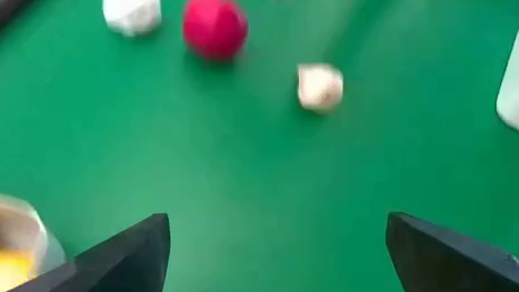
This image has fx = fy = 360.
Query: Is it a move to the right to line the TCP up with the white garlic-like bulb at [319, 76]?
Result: yes
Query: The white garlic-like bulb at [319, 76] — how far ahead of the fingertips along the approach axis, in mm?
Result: approx. 287 mm
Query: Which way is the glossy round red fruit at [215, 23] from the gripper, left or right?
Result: left
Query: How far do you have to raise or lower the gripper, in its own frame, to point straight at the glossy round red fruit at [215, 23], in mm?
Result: 73 mm up
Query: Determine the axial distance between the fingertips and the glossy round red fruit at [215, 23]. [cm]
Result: approx. 28.4 cm
